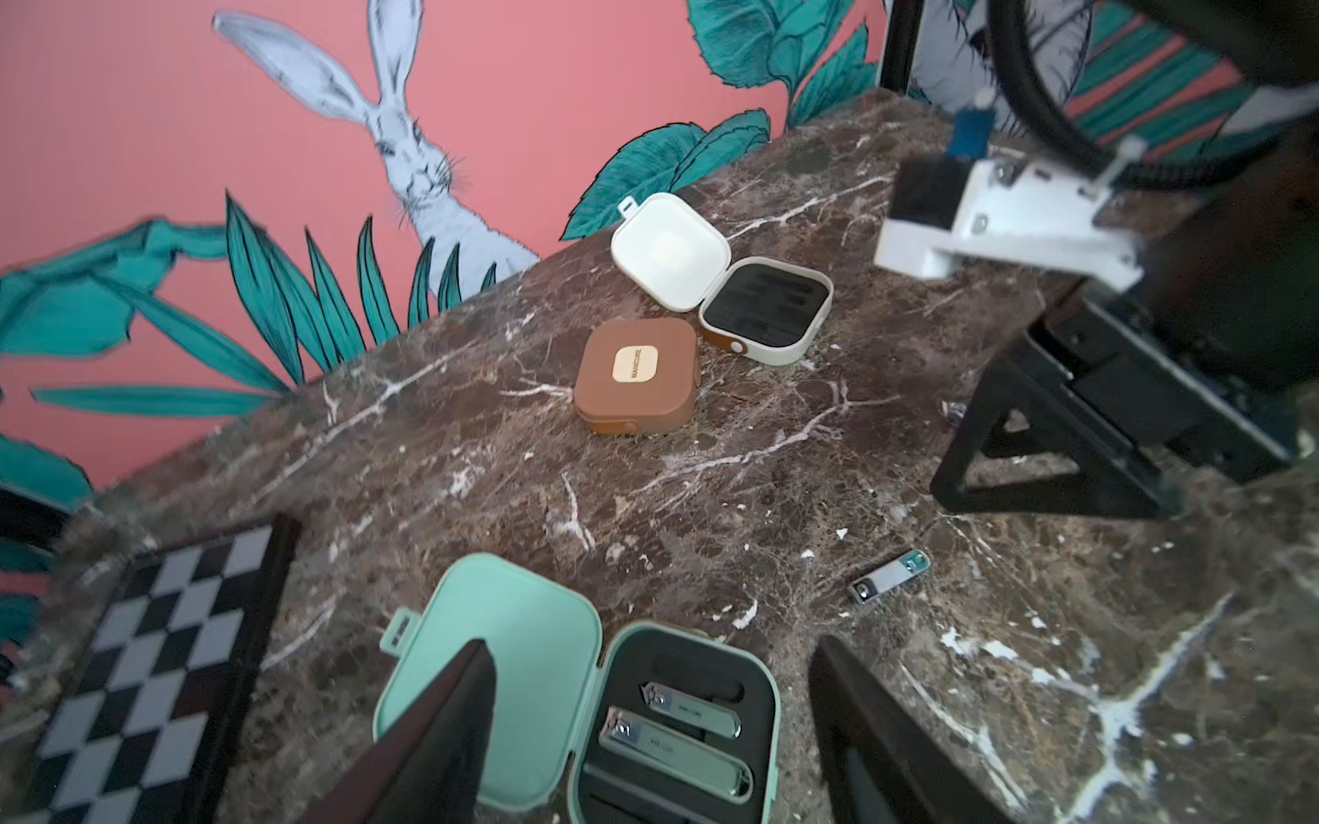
1. How far does the brown case lie from the point of view of this shot? Reply in plain English.
Looking through the camera, the brown case is about 0.406 m away.
2. Quick one: is the brown case under 0.045 m wide?
no
